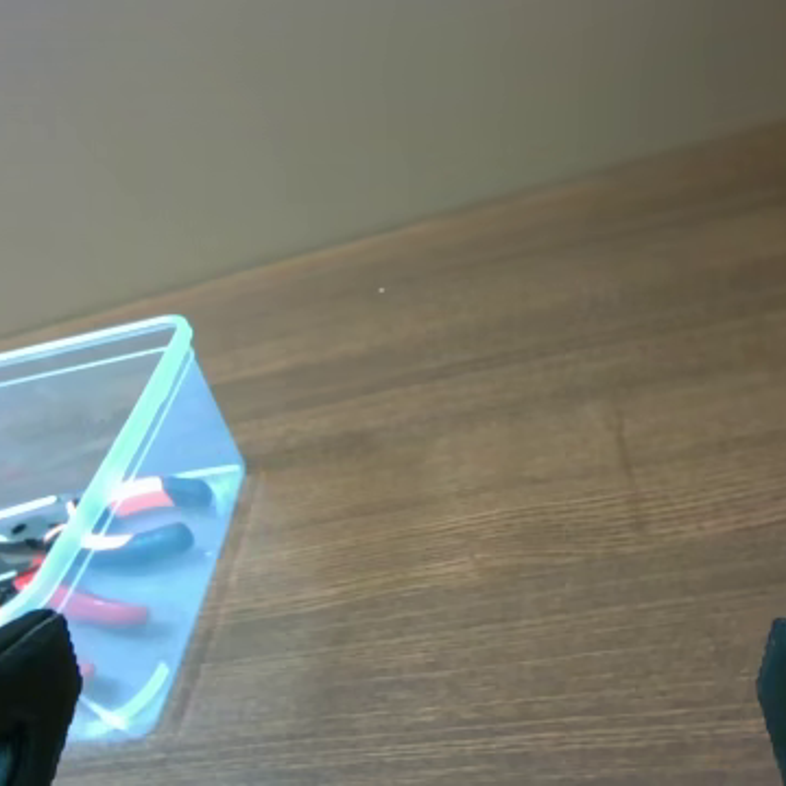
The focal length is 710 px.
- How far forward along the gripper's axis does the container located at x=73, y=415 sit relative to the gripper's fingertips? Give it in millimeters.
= 284
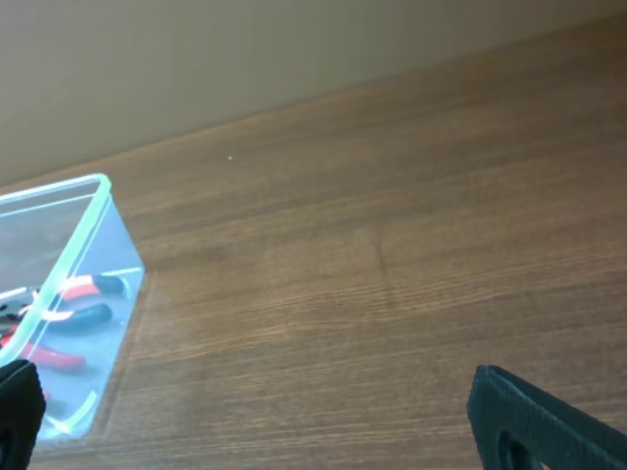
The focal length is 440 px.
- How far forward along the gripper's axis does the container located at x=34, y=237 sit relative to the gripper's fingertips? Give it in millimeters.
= 283
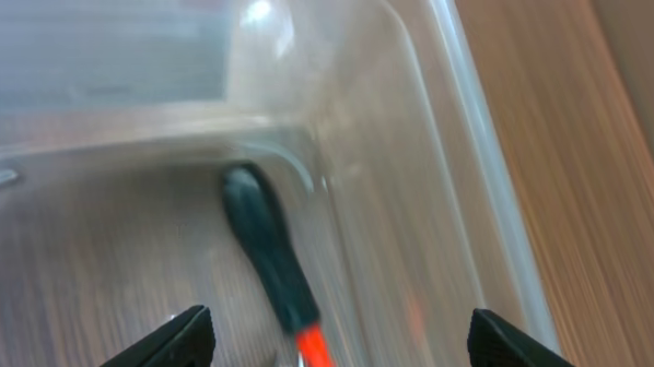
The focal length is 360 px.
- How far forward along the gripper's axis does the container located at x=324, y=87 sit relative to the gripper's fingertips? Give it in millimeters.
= 124
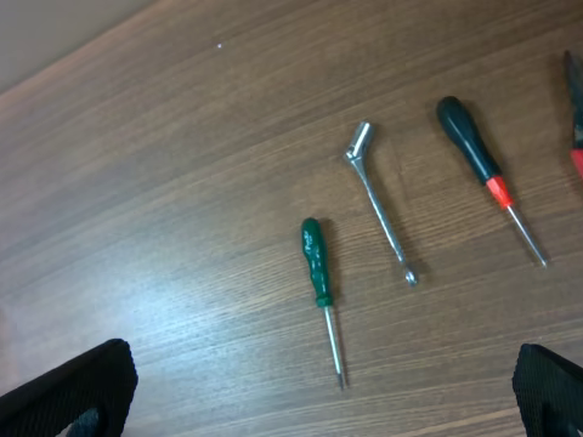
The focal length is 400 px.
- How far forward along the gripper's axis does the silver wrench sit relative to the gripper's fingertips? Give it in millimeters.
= 259
